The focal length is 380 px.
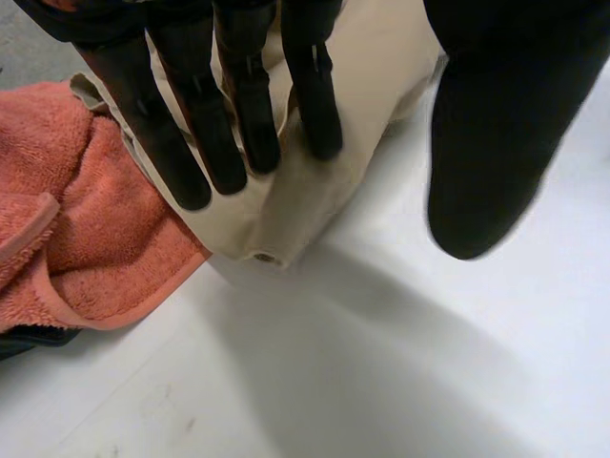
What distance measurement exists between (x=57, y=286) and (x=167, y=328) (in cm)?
6.6

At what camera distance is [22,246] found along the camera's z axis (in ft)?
0.618

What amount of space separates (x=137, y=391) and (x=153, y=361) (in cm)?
1.6

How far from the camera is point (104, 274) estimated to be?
0.235 m

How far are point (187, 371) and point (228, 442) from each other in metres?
0.042

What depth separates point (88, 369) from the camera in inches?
8.04

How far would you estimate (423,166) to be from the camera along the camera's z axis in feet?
0.775

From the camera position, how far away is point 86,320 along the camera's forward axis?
195mm

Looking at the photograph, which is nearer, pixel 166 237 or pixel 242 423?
pixel 242 423

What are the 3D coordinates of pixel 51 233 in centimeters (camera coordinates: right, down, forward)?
(-14.9, 0.1, 21.8)

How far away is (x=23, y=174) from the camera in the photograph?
0.227 m

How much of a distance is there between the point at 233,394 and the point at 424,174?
16.6cm

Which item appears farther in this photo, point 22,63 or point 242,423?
point 22,63

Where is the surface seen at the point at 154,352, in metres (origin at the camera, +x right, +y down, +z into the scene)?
(-0.081, 0.065, 0.200)

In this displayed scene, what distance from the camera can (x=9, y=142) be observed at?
0.223 metres

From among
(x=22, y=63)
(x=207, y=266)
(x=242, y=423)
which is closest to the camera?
(x=242, y=423)

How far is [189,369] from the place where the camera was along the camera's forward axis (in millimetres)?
188

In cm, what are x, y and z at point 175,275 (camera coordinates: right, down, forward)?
(-8.0, 2.7, 23.1)

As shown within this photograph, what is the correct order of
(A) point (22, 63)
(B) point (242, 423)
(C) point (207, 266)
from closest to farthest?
1. (B) point (242, 423)
2. (C) point (207, 266)
3. (A) point (22, 63)

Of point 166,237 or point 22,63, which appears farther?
point 22,63

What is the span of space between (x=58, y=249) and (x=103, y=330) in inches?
2.13

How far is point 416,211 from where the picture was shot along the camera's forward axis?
0.707ft
